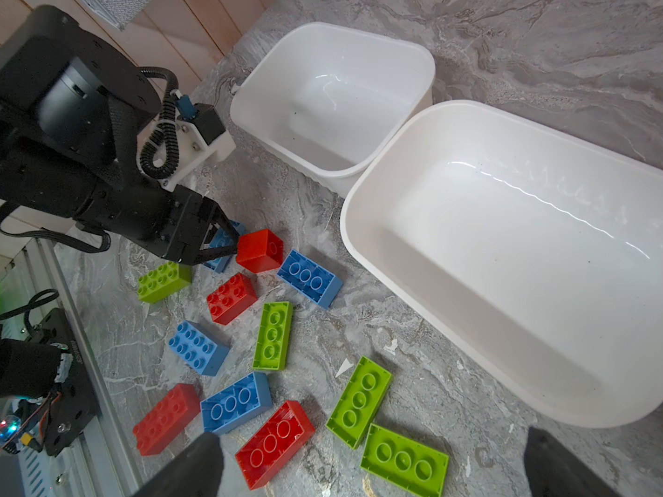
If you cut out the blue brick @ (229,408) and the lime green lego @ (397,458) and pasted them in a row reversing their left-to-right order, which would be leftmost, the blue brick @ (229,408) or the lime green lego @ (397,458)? the lime green lego
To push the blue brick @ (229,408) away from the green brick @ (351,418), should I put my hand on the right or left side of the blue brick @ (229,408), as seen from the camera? right
